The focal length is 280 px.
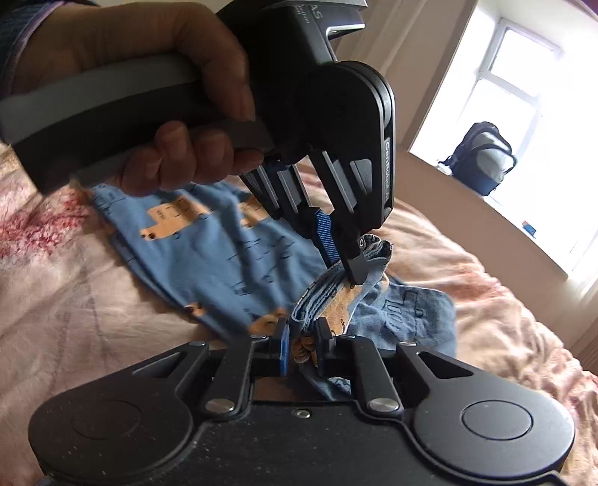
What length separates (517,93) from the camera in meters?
1.419

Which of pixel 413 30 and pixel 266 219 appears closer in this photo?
pixel 266 219

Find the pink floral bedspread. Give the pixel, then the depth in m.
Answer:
(75, 299), 0.165 m

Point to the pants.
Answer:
[217,258]

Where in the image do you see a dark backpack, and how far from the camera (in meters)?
(482, 157), 1.284 meters

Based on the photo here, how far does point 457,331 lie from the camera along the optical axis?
29.0 cm

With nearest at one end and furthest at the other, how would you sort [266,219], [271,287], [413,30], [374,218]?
[374,218], [271,287], [266,219], [413,30]

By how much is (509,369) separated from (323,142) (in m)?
0.348

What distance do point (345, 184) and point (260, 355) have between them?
9.7 centimetres

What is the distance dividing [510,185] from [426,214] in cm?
94.1

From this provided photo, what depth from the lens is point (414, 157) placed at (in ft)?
4.875

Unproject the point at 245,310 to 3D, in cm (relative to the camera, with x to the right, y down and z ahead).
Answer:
(-4.7, 4.2, 22.3)

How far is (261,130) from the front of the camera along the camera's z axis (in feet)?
0.396

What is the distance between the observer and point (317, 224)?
181 mm

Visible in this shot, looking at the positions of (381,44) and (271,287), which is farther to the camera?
(381,44)

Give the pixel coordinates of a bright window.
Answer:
(523,94)

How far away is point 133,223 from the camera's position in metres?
0.237

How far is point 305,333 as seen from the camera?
139 millimetres

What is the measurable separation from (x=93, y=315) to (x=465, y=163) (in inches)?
69.62

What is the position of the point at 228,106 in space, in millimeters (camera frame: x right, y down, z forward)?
(-29, -59, 96)

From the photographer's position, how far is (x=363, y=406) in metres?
0.057
